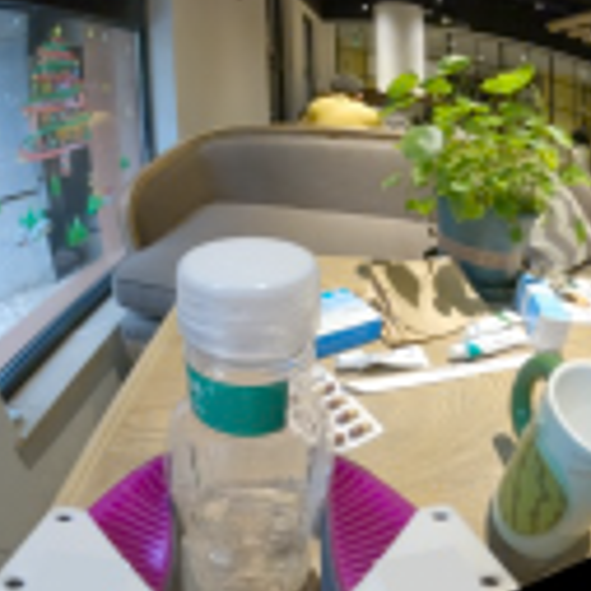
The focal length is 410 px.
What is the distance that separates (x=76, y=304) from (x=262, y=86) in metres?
2.613

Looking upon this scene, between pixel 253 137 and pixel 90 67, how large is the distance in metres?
0.641

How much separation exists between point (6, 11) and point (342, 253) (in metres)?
1.134

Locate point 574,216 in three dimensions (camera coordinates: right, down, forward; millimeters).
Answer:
(991, -272, 1153)

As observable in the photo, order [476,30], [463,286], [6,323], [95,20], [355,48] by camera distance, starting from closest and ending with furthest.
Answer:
1. [463,286]
2. [6,323]
3. [95,20]
4. [476,30]
5. [355,48]

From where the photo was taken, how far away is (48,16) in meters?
0.798

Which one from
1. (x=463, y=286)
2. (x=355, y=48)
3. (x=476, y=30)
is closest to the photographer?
(x=463, y=286)

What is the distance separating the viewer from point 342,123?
2.047 meters

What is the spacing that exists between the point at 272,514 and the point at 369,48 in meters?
6.498

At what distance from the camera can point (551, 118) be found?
16.528ft

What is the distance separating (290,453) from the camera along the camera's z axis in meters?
0.101

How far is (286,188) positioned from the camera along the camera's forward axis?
1424 mm

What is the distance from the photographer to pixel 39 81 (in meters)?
0.850

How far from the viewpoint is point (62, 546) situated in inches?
2.85

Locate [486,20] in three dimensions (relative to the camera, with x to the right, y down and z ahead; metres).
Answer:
(2.909, -3.934, 4.360)

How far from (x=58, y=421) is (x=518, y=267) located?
3.319 feet

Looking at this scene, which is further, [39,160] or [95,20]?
[95,20]

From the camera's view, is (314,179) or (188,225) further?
(314,179)

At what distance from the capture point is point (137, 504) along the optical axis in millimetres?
100

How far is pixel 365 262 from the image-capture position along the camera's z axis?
1.866 feet

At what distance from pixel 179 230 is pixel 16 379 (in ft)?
2.162

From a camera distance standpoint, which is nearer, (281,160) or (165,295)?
(165,295)

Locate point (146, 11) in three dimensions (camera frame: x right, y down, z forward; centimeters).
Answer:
(-59.3, -121.2, 132.5)
